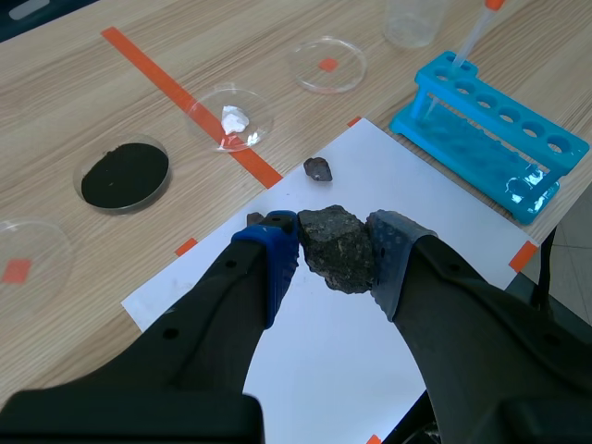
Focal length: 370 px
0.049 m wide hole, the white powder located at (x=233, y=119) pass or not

yes

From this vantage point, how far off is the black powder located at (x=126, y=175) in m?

0.346 m

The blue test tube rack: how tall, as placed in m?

0.073 m

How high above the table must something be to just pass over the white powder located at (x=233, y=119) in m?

0.017 m

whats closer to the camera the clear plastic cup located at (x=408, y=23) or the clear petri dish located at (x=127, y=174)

the clear petri dish

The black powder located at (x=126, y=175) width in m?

0.081 m

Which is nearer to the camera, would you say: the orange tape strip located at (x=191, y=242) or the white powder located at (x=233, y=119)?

the orange tape strip

